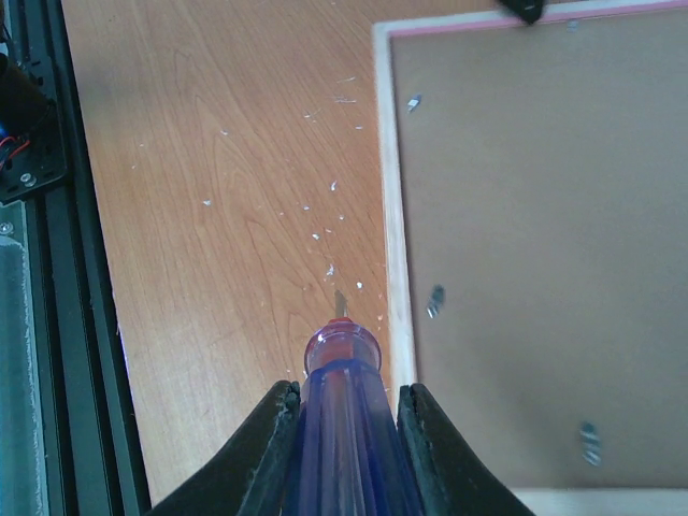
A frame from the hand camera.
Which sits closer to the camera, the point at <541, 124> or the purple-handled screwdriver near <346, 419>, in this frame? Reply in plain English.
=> In the depth comparison of the point at <541, 124> and the purple-handled screwdriver near <346, 419>, the closer one is the purple-handled screwdriver near <346, 419>.
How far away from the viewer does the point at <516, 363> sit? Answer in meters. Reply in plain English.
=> Along the camera's viewing axis, the point at <516, 363> is 0.282 metres out.
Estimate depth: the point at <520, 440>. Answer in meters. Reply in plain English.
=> The point at <520, 440> has a depth from the camera of 0.261 metres.
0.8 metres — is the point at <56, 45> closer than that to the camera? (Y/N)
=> Y.
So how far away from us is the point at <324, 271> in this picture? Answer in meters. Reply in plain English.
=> The estimated depth of the point at <324, 271> from the camera is 0.330 metres.
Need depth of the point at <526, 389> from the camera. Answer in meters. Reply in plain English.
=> The camera is separated from the point at <526, 389> by 0.274 metres.
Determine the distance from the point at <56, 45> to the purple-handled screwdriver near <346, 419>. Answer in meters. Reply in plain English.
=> The point at <56, 45> and the purple-handled screwdriver near <346, 419> sit about 0.628 metres from each other.
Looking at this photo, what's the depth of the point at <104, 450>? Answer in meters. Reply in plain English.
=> From where the picture was taken, the point at <104, 450> is about 0.288 metres away.
